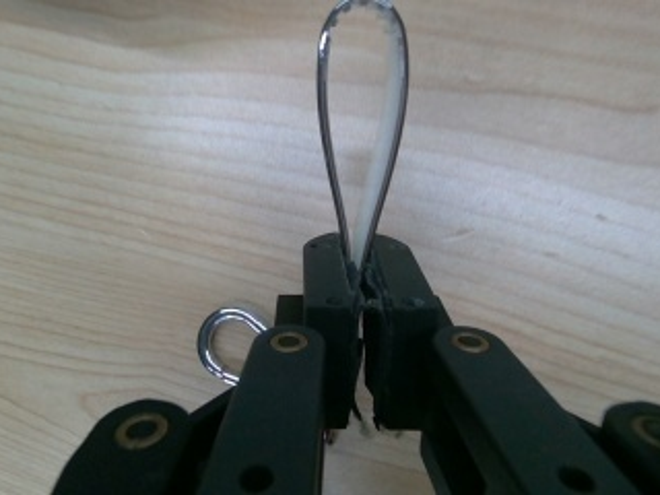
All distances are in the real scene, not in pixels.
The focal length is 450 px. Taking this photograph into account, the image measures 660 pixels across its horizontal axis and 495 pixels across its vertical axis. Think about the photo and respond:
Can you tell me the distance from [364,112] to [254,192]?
0.042 meters

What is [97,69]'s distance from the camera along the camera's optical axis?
0.150 metres

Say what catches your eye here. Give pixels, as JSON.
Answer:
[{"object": "small silver ring", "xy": [225, 339]}]

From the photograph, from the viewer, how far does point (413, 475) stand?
0.429ft

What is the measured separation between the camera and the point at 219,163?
14.2 centimetres

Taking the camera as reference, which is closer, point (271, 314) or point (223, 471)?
point (223, 471)

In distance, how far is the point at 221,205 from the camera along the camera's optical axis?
142 millimetres

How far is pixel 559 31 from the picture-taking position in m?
0.135

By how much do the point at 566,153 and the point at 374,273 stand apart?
0.078 meters

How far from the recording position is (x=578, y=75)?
134 millimetres

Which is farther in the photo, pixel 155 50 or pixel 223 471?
pixel 155 50

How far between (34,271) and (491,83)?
0.159 meters

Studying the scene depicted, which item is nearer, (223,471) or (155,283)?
(223,471)

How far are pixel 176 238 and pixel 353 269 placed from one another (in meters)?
0.071

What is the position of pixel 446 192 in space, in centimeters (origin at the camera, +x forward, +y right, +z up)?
(13.5, 3.5, 1.6)

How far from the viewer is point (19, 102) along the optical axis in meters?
0.152

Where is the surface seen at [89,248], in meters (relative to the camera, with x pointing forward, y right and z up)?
(0.145, -0.079, 0.000)

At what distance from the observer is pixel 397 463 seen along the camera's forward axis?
5.17 inches
